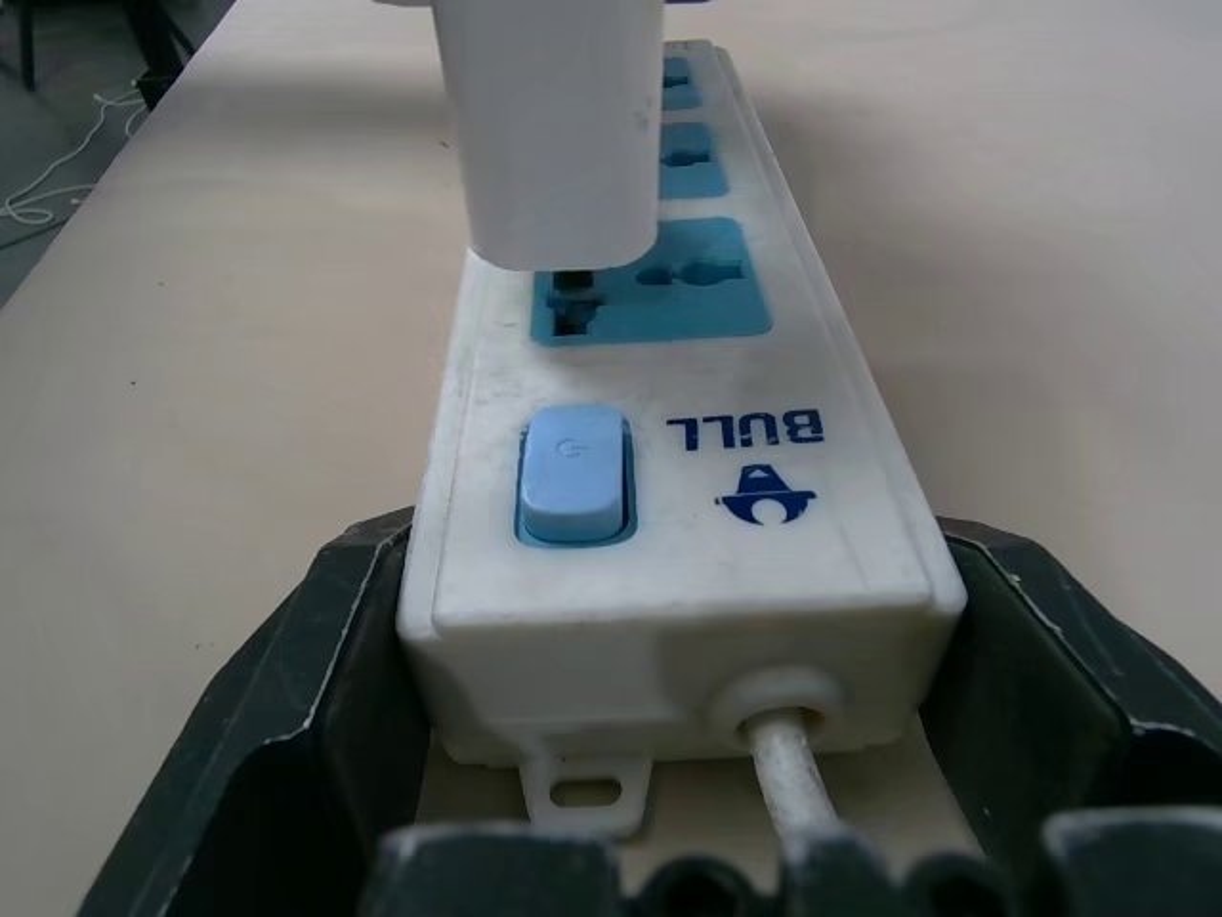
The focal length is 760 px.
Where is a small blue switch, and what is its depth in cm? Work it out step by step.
Position in the image: (569, 488)
Edge pixels: (522, 474), (623, 474)
Apparent size = 623 − 522 = 101 px
Actual size ≈ 1.1 cm
Distance = focal length × actual size ÷ apparent size = 760 × 1.1 ÷ 101 = 8.3 cm
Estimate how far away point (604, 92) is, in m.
0.07
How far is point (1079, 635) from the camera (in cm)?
6.4
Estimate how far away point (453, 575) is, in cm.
7.4
